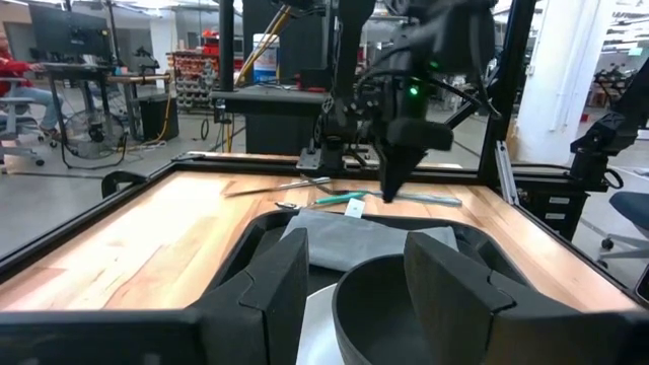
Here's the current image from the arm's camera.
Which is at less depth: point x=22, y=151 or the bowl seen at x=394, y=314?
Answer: The bowl seen at x=394, y=314
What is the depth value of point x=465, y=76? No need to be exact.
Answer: About 0.33 m
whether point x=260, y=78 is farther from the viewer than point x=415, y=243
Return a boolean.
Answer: True
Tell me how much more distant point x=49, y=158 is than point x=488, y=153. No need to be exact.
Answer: About 2.50 m
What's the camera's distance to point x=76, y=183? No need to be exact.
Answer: About 2.74 m
